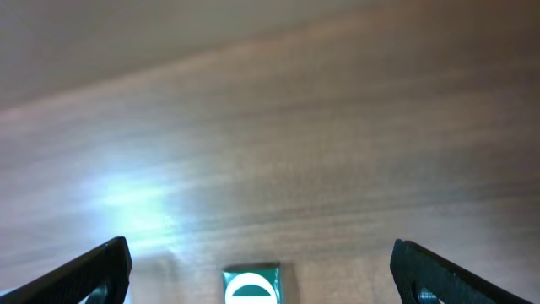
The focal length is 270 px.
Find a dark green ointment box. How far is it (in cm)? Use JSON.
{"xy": [251, 281], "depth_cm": 29.5}
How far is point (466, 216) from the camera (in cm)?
29.1
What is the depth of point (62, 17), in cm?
37.2
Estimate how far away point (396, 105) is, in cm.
32.2
